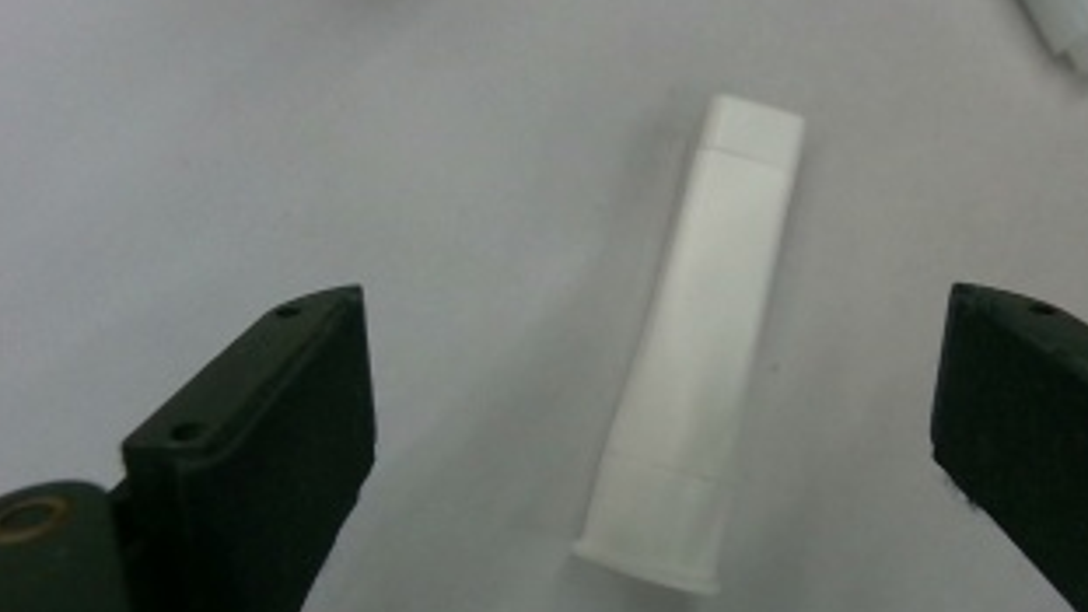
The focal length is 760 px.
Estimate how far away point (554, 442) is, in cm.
14.9
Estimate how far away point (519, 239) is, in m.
0.156
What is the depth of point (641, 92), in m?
0.164
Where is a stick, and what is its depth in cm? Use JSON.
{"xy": [701, 354], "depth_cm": 14.1}
